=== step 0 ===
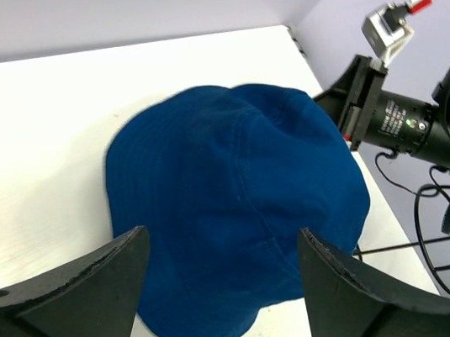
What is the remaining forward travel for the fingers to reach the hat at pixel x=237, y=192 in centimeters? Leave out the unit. 4
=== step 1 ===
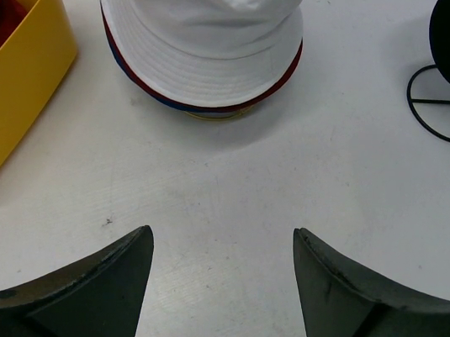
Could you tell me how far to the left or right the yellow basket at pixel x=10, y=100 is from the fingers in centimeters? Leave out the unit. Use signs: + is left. +25
